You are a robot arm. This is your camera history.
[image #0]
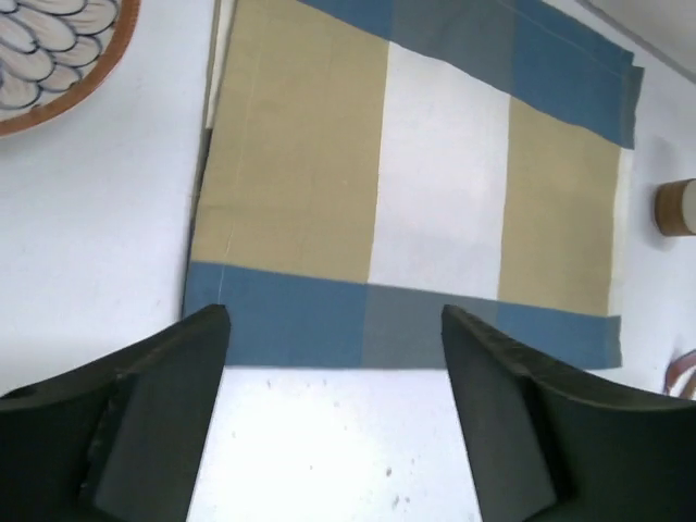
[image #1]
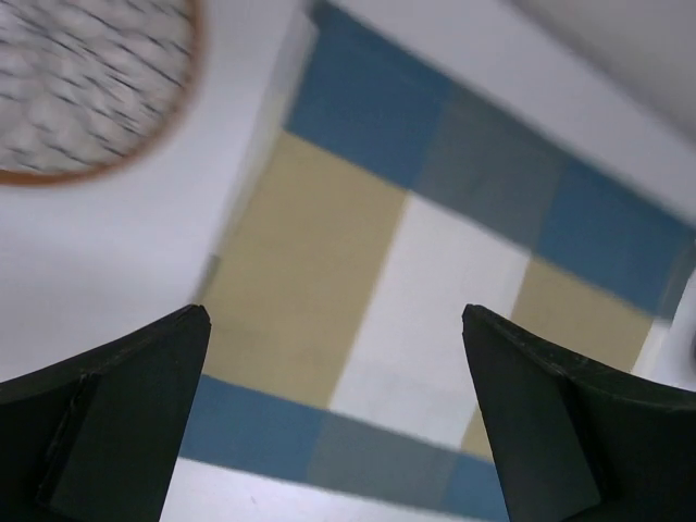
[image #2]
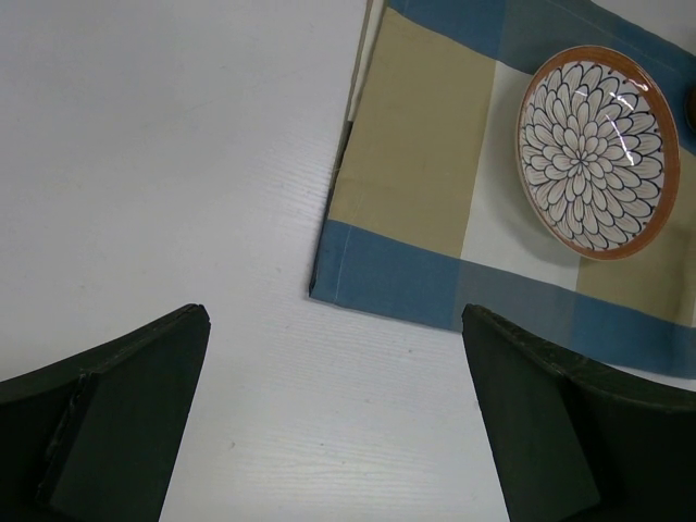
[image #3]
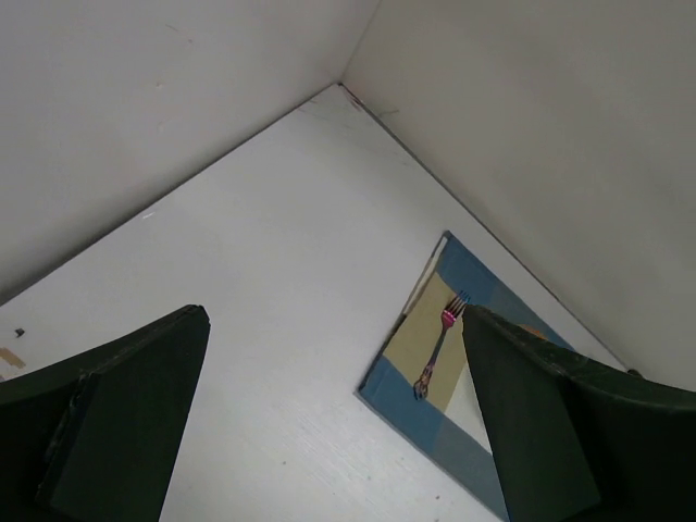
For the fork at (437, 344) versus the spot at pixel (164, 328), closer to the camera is the spot at pixel (164, 328).
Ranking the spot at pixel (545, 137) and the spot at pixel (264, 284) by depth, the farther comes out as the spot at pixel (545, 137).
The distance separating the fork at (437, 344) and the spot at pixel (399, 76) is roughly 47.6 centimetres.
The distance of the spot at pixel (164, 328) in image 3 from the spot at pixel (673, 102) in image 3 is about 73.0 centimetres.
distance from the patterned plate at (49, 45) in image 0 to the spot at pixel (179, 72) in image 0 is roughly 6.8 centimetres
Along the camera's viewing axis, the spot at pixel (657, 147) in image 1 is 45.3 centimetres out.
